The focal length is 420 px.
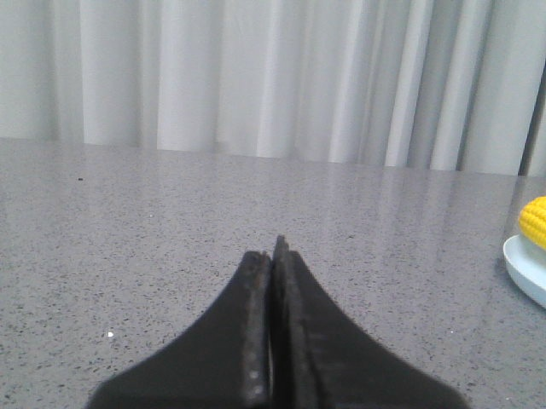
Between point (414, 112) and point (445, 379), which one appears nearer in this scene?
point (445, 379)

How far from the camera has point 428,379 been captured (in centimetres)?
6.3

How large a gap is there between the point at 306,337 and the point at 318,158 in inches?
27.80

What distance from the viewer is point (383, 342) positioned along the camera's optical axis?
27.2cm

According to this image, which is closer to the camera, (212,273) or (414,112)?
(212,273)

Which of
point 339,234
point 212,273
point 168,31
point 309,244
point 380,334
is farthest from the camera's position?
point 168,31

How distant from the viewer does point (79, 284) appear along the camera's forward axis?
1.018 ft

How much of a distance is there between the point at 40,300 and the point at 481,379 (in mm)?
286

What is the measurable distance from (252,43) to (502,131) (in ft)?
1.538

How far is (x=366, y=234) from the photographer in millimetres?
442

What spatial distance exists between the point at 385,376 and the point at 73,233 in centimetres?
38.9

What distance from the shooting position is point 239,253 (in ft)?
1.232

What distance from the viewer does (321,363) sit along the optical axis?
0.066 meters

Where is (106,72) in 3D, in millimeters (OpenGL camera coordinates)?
(-284, 193, -714)

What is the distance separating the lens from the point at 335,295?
32.1cm

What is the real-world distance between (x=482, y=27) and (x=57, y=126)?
2.491 ft

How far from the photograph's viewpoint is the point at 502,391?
23.7cm

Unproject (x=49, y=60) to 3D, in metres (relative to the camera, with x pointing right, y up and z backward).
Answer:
(-0.386, 0.216, -0.725)

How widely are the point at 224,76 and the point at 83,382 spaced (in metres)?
0.593

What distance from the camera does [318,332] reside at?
7.6cm

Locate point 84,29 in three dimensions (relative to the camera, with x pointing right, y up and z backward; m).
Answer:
(-0.306, 0.253, -0.682)

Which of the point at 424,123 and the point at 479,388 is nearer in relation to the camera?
the point at 479,388

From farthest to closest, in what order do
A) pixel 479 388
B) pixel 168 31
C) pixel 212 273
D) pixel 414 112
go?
pixel 414 112
pixel 168 31
pixel 212 273
pixel 479 388
